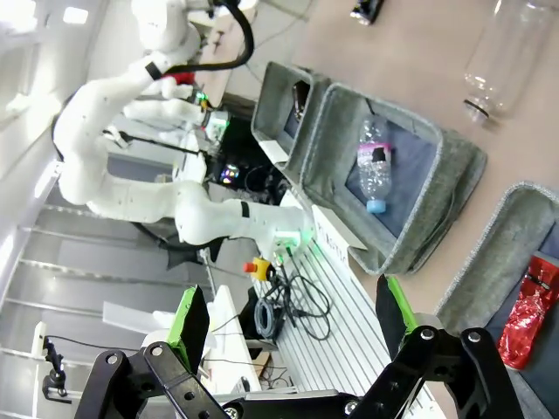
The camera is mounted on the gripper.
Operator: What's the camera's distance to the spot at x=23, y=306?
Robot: Approximately 2395mm
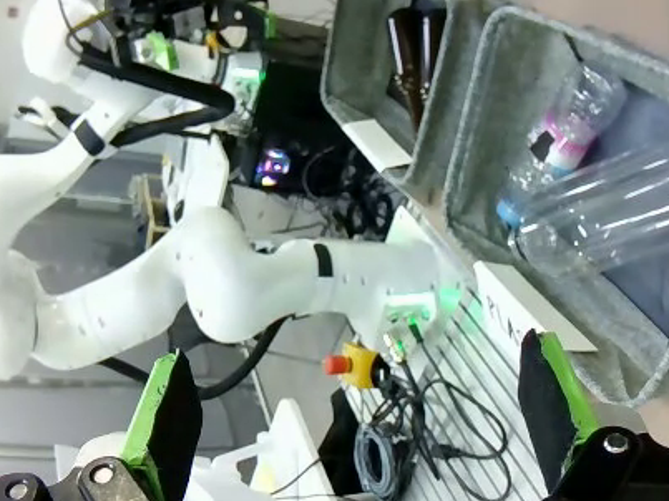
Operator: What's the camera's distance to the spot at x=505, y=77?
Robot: Approximately 525mm
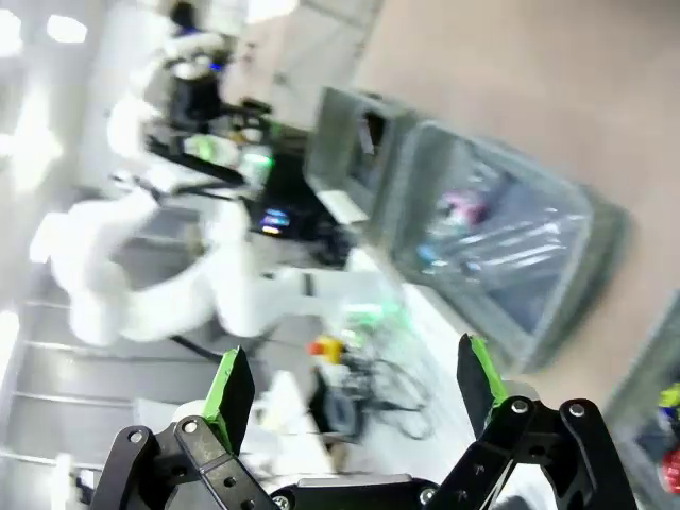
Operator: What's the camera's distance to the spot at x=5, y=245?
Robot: Approximately 2450mm
